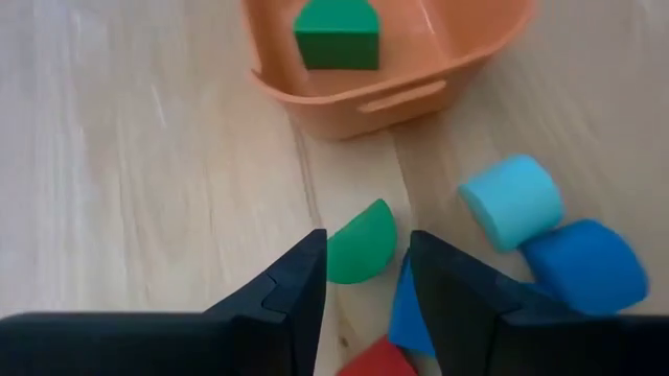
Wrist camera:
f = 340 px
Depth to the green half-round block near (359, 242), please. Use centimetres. 12.8
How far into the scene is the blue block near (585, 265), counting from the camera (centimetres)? 12.9
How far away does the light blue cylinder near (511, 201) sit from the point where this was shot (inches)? 5.5
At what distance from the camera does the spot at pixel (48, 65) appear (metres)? 0.195
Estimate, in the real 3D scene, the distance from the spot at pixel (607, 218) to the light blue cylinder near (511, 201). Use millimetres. 53
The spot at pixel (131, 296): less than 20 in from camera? yes
